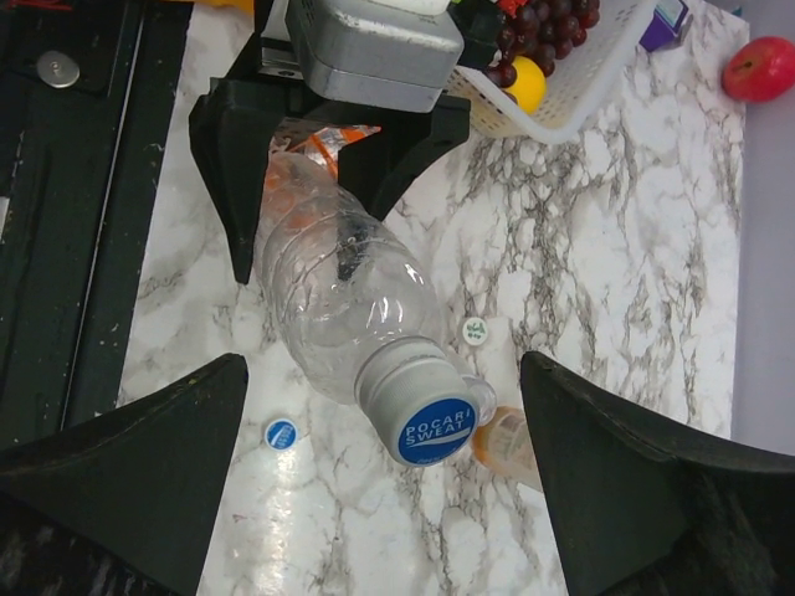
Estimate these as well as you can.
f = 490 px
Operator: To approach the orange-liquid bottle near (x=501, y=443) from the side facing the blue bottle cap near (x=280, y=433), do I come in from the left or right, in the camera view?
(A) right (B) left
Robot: B
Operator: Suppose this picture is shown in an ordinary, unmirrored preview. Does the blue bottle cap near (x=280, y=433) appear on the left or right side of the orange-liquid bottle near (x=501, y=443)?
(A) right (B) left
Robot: B
